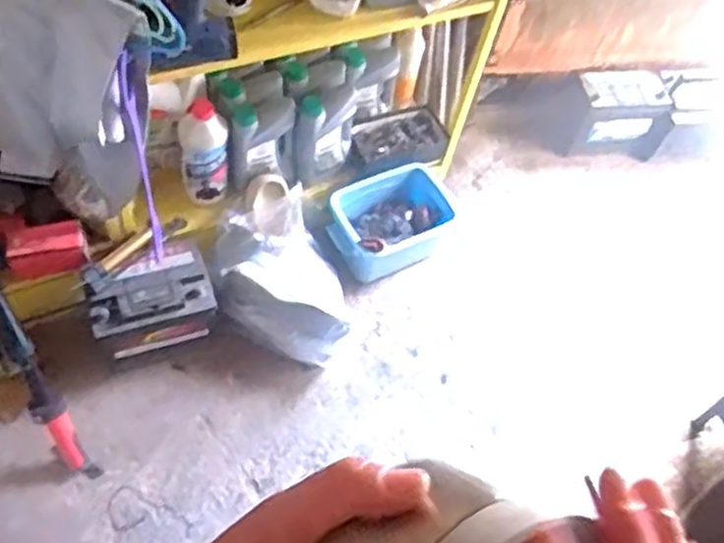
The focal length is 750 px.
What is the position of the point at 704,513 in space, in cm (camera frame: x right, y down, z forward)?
(69.8, 49.4, 152.5)

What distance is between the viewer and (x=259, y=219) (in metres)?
1.542

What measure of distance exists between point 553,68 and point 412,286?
0.685 metres

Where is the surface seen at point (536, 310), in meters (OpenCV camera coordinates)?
(0.422, 0.094, 1.809)

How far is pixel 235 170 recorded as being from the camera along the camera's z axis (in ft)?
5.182

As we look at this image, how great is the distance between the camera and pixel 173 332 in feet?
4.901

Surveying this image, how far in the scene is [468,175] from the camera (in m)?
1.956

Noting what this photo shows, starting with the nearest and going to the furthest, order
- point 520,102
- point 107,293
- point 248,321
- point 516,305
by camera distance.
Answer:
point 107,293, point 248,321, point 516,305, point 520,102

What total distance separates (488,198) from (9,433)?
4.047 ft

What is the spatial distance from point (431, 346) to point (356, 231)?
0.312 metres

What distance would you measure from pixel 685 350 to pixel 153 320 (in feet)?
4.060

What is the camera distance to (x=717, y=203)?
195.5 centimetres

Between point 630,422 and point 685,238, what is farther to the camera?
point 685,238

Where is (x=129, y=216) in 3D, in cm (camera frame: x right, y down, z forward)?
(-46.0, -10.8, 148.1)

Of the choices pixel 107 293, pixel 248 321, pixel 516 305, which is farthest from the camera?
pixel 516 305

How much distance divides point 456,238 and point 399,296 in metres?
0.226

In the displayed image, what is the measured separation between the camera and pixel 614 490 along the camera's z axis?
250mm

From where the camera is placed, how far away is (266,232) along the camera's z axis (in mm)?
1550

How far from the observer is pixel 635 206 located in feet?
6.490

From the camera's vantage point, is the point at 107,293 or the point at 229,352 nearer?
the point at 107,293

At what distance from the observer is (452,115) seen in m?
1.812

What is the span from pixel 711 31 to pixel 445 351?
3.488 ft

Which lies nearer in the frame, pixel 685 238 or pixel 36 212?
pixel 36 212
